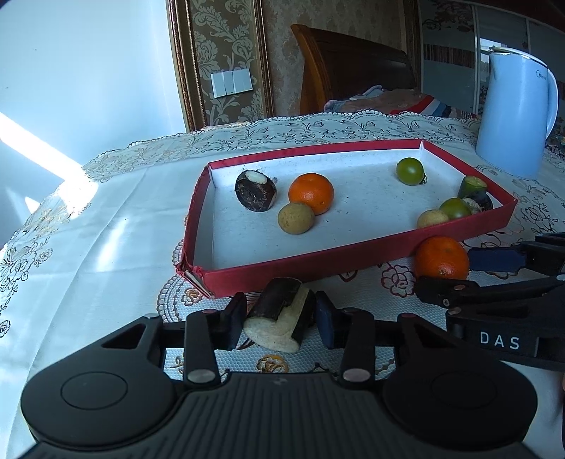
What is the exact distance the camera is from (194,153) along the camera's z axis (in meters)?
0.458

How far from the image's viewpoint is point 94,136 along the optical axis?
62.4 centimetres

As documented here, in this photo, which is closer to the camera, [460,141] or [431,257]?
[431,257]

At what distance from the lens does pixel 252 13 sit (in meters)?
0.749

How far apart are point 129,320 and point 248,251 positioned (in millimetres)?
114

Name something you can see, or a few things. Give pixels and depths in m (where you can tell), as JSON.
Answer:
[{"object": "orange", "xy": [441, 258], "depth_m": 0.158}, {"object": "pale blue kettle", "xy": [516, 113]}, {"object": "red-walled tray", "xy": [318, 255], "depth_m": 0.164}, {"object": "wooden headboard", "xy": [353, 67], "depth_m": 1.258}]

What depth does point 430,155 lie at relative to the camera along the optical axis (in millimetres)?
331

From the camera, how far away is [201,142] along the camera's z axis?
0.512m

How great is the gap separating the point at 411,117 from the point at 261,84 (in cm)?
63.4

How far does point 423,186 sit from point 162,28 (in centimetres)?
84.1

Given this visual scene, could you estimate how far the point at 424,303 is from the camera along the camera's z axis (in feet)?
0.533

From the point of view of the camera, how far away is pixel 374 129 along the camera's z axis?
507 millimetres

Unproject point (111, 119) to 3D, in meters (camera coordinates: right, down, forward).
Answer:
(-0.521, -0.357, 0.639)

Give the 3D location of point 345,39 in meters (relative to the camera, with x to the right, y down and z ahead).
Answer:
(0.393, -1.162, 1.214)

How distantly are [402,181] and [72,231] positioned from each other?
0.434m

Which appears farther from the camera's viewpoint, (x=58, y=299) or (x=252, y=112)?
(x=252, y=112)

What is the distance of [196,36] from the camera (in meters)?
0.651

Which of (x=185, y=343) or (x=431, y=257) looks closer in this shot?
(x=185, y=343)
